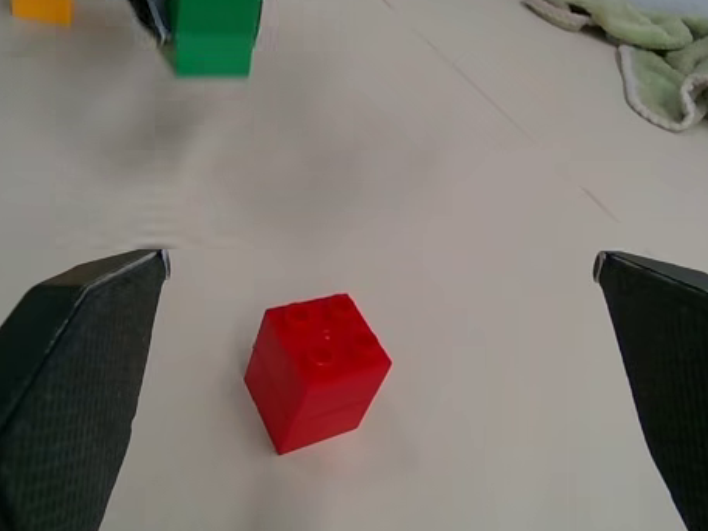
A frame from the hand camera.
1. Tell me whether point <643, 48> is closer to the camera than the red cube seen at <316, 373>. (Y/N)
N
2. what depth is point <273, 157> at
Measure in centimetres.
Around 31.2 centimetres.
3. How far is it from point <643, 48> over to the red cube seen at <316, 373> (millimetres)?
Roughly 674 millimetres in a straight line.
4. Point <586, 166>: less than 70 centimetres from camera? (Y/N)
Y
